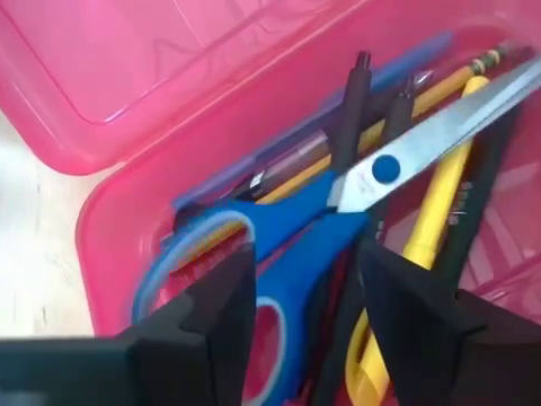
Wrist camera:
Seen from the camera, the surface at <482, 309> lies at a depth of 2.5 inches.
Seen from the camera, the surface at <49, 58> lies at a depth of 6.8 inches.
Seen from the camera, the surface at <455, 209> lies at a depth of 5.0 inches.
